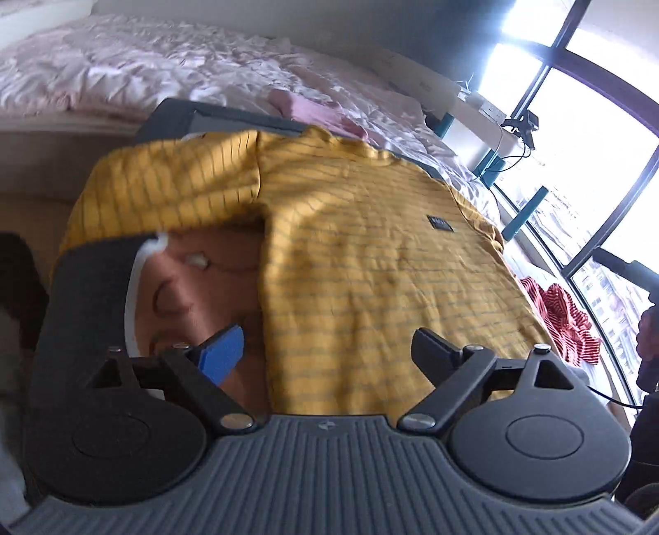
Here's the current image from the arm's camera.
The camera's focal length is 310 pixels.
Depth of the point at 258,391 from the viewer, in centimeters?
Approximately 16.4 cm.

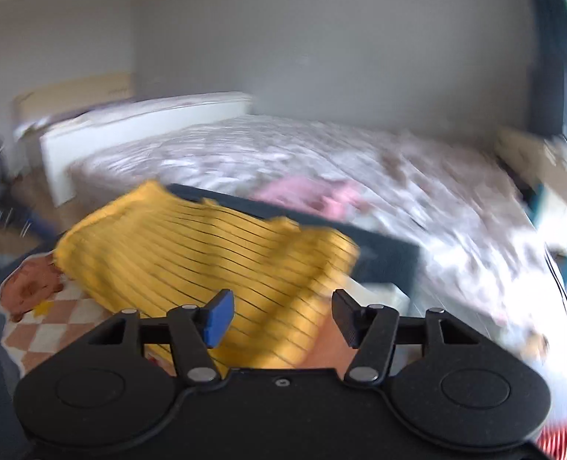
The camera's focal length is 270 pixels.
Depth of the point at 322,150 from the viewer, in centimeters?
Approximately 119.4 cm.

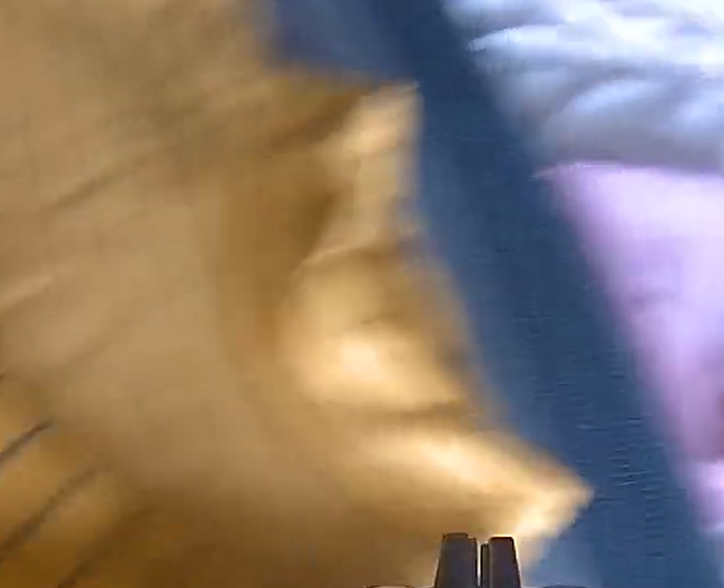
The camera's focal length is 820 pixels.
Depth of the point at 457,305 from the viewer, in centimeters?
Approximately 26.9 cm.

